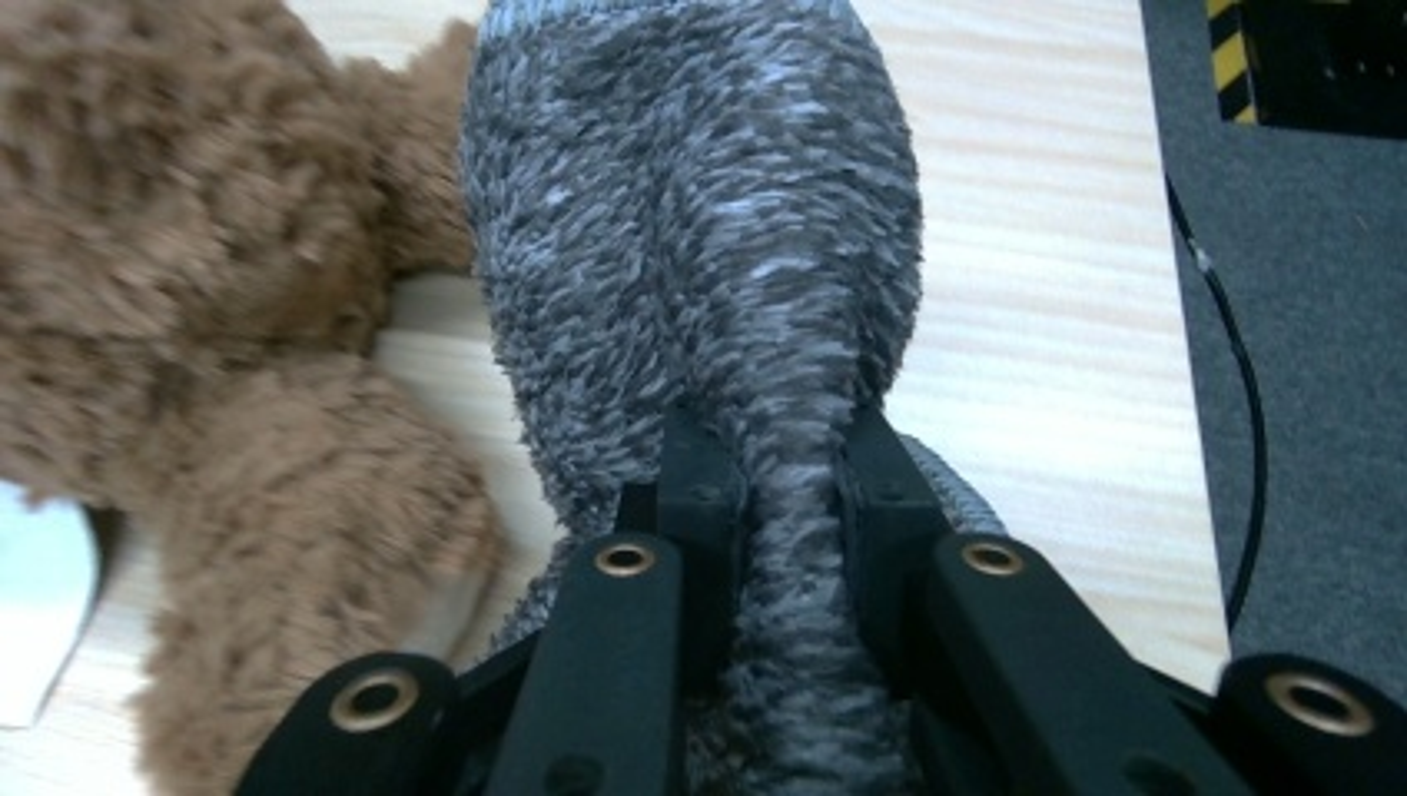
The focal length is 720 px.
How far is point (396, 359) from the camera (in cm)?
22.6
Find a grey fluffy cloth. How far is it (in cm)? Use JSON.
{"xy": [691, 174], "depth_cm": 9.0}
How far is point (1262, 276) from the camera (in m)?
0.944
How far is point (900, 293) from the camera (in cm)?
9.5
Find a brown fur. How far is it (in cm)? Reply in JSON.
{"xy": [227, 170], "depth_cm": 14.6}
